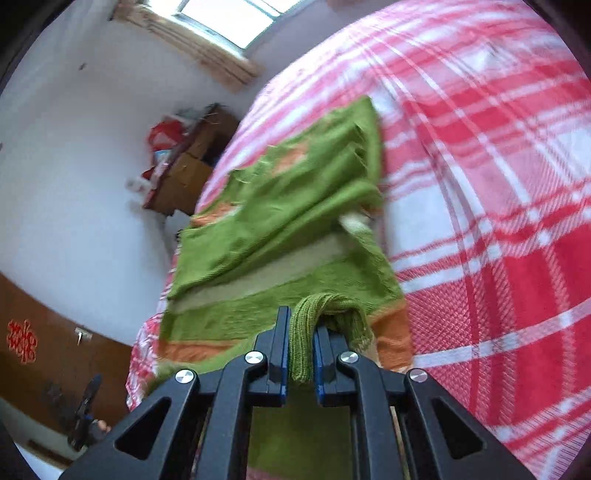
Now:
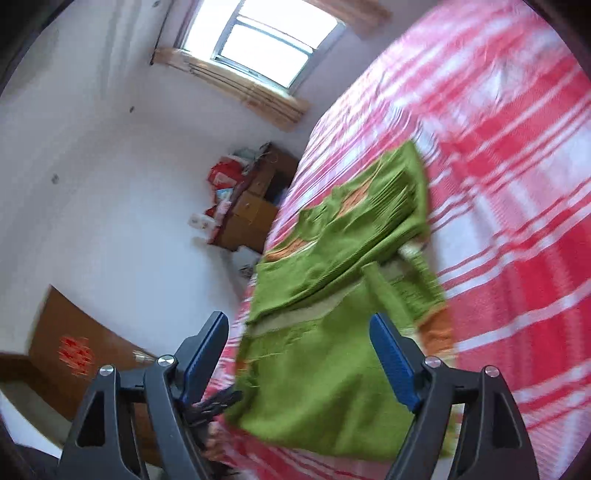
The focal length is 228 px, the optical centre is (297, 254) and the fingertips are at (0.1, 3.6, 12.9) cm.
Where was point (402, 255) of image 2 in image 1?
[343, 227]
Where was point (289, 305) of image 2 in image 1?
[209, 280]
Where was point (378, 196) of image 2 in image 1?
[318, 155]
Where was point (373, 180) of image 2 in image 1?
[316, 137]
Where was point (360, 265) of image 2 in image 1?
[287, 235]
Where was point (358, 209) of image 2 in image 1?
[293, 170]
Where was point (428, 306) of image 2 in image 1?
[378, 303]
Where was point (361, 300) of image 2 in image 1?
[288, 282]
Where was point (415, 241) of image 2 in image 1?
[362, 212]
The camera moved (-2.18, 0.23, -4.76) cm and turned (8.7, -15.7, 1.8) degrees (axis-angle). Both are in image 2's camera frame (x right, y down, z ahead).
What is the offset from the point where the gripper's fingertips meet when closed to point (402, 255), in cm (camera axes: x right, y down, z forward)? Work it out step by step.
Same point in image 1: (343, 227)
Lens distortion: too large to triangulate
Depth: about 18.2 cm
Right of the camera: about 9.1 cm
Down from the camera: about 0.1 cm
From the fingertips = (right, down, depth) - fingertips = (9.1, 0.1, 18.2) - (0.1, 3.6, 12.9) = (9.0, -3.5, 5.3) cm
Would the fingertips close on that exact spot? no
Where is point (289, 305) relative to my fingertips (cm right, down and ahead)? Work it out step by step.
Same point in image 1: (209, 280)
Lens distortion: too large to triangulate
Depth: about 33.4 cm
Right of the camera = (x - centre x) * depth / focal length = (289 - 297) * 33.4 / 228 = -1.2 cm
Down from the camera = (y - centre y) * depth / focal length = (305 - 254) * 33.4 / 228 = 7.5 cm
From the fingertips = (right, down, depth) - fingertips = (-1.2, 7.5, 33.4) - (0.1, 3.6, 12.9) = (-1.3, 3.9, 20.5) cm
Would the fingertips close on that exact spot? no
